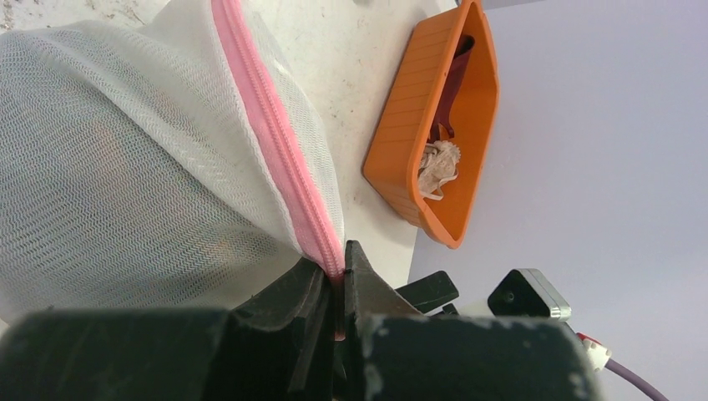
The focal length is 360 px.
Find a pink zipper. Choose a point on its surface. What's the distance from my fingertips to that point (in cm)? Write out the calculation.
Where the fingertips would meet: at (339, 246), depth ≈ 14.9 cm
Pink zipper: at (318, 240), depth ≈ 11.0 cm
Ahead = object depth − fingertip depth = 11.0 − 14.9 = -3.9 cm
Right of the fingertips ≈ -0.5 cm
Down from the fingertips ≈ -0.6 cm
Straight-line distance = √(ahead² + right² + down²) = √((-3.9)² + (-0.5)² + (-0.6)²) = 4.0 cm
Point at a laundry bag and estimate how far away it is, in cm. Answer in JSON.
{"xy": [170, 195], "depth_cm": 12.0}
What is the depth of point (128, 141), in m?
0.117
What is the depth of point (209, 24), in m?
0.113
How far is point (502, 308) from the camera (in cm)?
26.2
